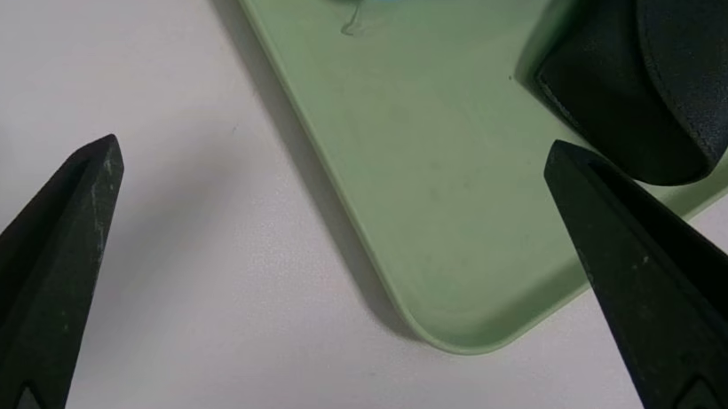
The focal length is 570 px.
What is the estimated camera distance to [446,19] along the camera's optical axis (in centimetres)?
22.8

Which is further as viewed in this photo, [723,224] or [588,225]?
[723,224]

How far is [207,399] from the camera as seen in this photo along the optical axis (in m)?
0.200

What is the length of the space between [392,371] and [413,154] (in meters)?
0.083

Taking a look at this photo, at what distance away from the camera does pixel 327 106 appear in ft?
0.691

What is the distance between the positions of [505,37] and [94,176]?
0.608 ft

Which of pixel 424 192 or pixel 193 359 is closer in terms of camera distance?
pixel 193 359

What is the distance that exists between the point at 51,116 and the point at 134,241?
1.99 inches

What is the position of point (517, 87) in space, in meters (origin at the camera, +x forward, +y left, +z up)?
(0.240, -0.061, 0.048)

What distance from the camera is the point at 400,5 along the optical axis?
0.220m

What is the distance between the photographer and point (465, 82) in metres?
0.231

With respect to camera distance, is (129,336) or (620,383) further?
(620,383)

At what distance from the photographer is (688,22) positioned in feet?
0.738

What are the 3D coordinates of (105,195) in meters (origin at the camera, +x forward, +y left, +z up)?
(0.105, 0.050, 0.002)

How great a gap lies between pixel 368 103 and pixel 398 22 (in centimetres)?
3.4

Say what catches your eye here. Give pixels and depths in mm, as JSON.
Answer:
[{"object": "black wedge-shaped case", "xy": [679, 48], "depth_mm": 224}, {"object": "tray", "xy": [477, 208], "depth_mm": 234}]

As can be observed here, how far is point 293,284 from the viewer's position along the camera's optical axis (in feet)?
0.690

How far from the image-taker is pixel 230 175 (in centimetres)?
20.1
